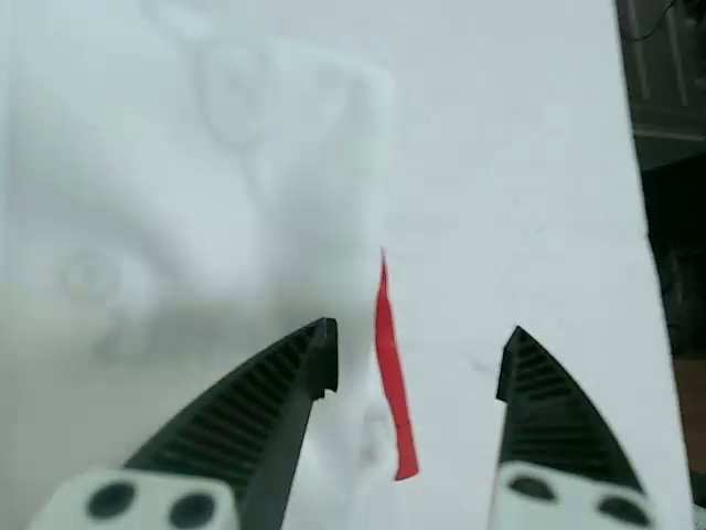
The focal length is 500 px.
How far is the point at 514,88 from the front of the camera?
0.29 meters

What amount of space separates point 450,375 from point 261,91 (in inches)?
6.45

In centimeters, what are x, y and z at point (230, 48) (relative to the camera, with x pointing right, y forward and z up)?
(-5.9, 22.0, 9.6)

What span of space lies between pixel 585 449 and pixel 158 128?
0.620 ft

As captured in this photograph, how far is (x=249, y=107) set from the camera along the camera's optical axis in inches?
8.70

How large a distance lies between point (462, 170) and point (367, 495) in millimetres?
169

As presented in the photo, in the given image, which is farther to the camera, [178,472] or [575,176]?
[575,176]

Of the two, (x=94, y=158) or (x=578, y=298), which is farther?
(x=578, y=298)

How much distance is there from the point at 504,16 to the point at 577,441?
0.905ft

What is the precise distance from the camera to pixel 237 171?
216 millimetres

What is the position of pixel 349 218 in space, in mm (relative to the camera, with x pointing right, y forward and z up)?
(-7, 236, 23)

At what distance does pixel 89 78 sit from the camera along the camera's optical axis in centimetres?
19.3

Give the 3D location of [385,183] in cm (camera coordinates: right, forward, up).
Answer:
(1.1, 24.7, 4.1)

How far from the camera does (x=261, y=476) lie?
8.5 centimetres

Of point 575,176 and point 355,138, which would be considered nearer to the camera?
point 355,138

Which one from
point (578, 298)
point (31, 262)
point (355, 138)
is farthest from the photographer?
point (578, 298)

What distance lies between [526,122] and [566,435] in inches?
9.53

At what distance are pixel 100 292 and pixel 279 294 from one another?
68 millimetres

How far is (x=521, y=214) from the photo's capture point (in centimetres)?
28.5

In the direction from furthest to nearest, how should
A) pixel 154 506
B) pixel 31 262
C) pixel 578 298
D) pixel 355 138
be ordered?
1. pixel 578 298
2. pixel 355 138
3. pixel 31 262
4. pixel 154 506

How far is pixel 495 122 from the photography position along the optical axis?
0.28 m

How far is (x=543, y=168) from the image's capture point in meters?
0.30

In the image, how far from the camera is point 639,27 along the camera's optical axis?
1531 mm
